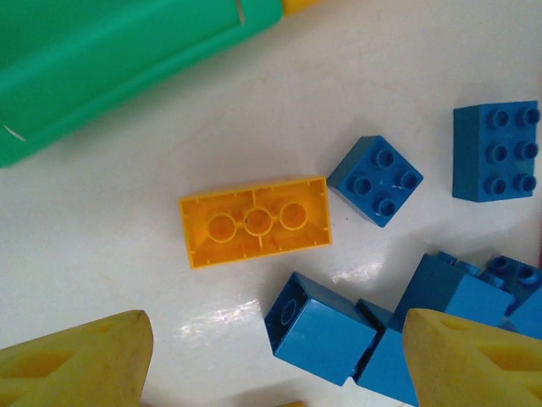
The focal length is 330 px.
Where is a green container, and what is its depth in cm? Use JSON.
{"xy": [76, 57], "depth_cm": 10.6}
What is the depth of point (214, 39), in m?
0.121
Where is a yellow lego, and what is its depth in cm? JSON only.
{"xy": [260, 220], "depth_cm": 14.8}
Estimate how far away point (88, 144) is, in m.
0.150
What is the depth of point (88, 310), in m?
0.162
